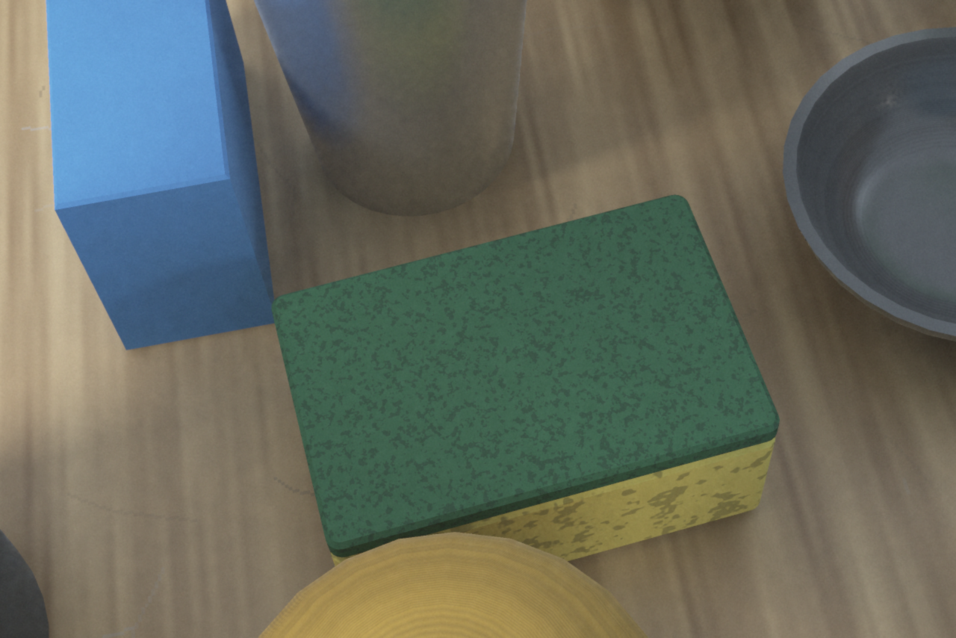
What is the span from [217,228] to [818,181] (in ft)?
0.46

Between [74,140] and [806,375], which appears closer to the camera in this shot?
[74,140]

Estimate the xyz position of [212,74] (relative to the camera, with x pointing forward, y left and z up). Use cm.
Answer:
(32.2, 5.6, 5.2)

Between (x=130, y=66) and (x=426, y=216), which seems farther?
(x=426, y=216)

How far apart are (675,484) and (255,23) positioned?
18.2 cm

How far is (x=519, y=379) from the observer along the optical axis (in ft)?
0.99

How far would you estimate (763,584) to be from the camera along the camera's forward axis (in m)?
0.32

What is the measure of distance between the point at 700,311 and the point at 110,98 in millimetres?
131

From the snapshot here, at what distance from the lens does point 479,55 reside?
0.32m

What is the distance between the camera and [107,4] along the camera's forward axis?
0.33 metres

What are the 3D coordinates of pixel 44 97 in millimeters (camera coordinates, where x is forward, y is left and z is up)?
(398, 113, 58)

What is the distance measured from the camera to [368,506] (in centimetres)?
28.9

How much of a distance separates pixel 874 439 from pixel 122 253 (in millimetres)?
168

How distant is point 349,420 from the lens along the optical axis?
0.979 feet

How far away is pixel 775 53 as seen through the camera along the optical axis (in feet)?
1.28

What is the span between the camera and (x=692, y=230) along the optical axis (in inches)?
12.48

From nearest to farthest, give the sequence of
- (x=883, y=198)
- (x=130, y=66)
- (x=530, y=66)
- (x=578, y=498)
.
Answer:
(x=578, y=498) → (x=130, y=66) → (x=883, y=198) → (x=530, y=66)
